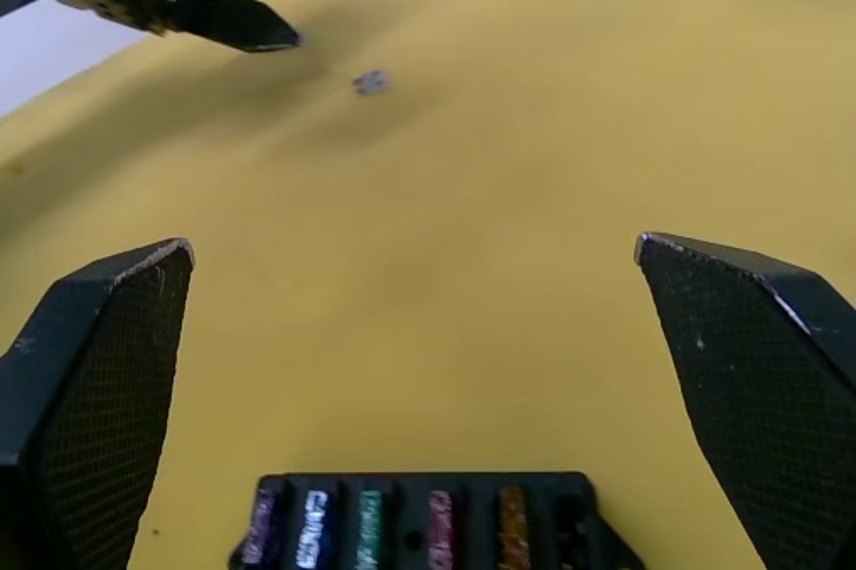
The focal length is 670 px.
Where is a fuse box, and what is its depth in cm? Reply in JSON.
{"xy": [435, 542], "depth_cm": 16.1}
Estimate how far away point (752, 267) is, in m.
0.078
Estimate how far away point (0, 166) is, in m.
0.378
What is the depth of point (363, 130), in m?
0.326
